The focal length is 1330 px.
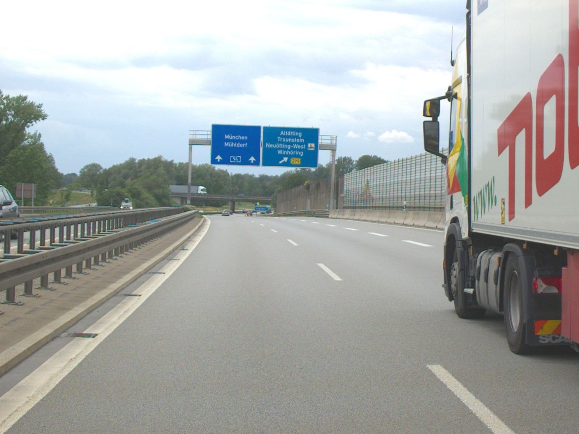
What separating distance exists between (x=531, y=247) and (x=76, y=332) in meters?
5.45

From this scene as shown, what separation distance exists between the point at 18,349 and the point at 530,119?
5.21 metres

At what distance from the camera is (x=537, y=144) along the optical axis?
38.5 ft

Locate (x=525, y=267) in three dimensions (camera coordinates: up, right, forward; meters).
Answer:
(-0.49, 2.32, 13.11)

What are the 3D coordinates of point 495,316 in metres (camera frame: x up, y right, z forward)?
(-1.08, 2.25, 14.63)

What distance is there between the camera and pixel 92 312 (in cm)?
1692

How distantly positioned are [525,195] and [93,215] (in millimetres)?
25024

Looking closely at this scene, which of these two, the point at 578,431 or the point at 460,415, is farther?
the point at 460,415

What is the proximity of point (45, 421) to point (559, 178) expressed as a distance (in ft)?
15.0

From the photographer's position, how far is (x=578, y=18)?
10.2 m

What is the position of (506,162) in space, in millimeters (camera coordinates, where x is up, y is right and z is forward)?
(540, 2148, 13211)

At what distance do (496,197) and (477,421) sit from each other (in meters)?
5.25

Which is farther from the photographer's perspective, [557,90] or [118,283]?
[118,283]

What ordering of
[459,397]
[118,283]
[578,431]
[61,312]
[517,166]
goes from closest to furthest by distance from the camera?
1. [578,431]
2. [459,397]
3. [517,166]
4. [61,312]
5. [118,283]

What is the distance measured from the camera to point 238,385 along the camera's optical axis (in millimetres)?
11054

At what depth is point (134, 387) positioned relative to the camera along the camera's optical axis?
1097cm

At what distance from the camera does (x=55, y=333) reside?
46.3 feet

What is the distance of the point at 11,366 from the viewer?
11419 mm

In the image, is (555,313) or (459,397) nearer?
(459,397)

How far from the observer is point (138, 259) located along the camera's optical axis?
98.0 ft

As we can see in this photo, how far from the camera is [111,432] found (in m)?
8.83

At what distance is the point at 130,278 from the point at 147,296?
289 cm

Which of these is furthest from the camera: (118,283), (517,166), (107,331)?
(118,283)
